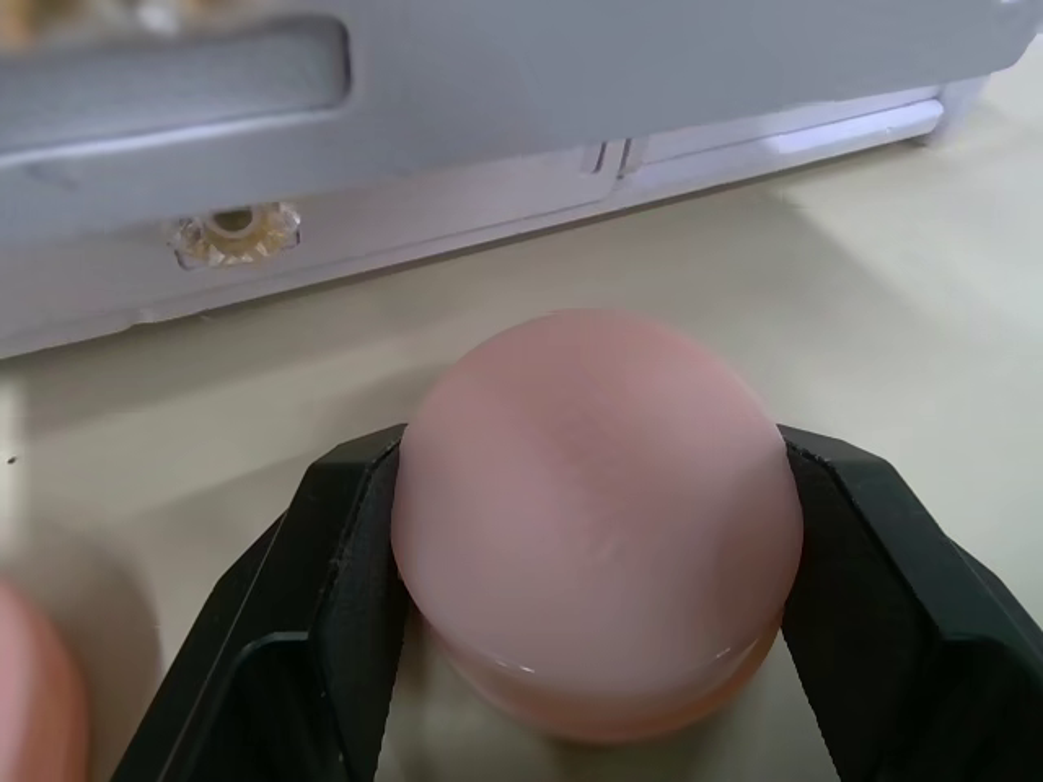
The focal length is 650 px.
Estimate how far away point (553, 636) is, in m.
0.073
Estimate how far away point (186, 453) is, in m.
0.103
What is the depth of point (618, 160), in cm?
13.6
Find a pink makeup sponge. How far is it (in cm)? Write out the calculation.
Location: (598, 528)
Endpoints: (494, 337), (708, 712)
Apparent size = √((708 - 494)² + (712 - 337)²) = 432 px
True size ≈ 5.8 cm
Distance = focal length × true size / apparent size = 650 × 5.8 / 432 = 8.7 cm
